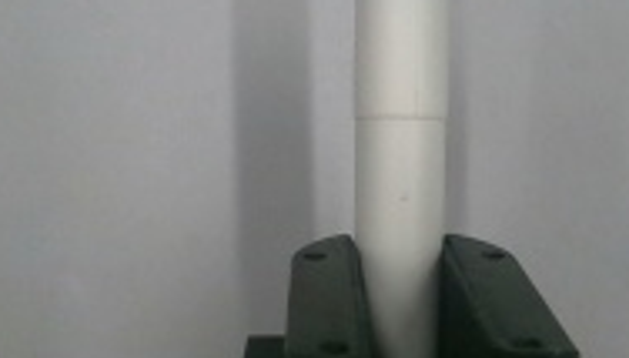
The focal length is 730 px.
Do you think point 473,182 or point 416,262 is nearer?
point 416,262

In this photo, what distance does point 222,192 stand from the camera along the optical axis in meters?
0.132

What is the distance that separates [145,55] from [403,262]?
70mm

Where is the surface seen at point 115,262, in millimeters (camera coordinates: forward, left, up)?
(130, 36, -15)

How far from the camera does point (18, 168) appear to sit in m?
0.130

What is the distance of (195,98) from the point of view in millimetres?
134

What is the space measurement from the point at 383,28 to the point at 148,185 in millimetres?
64

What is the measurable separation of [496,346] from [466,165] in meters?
0.071

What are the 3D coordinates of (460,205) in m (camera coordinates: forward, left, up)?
(0.135, -0.027, -0.005)

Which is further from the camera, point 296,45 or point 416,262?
point 296,45

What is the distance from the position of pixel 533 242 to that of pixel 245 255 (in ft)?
0.176

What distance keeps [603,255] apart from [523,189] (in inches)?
0.79

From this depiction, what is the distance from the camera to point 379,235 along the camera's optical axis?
8.7 centimetres

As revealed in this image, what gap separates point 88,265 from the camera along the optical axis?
5.11 inches

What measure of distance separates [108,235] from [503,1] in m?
0.084

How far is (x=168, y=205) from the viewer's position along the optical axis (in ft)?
0.432

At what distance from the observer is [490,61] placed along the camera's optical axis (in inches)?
5.43

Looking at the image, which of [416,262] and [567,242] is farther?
[567,242]

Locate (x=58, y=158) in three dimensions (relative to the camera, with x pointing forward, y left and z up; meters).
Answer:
(0.131, 0.046, 0.003)

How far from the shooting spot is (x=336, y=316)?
0.077m

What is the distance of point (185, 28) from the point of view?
13.5 centimetres
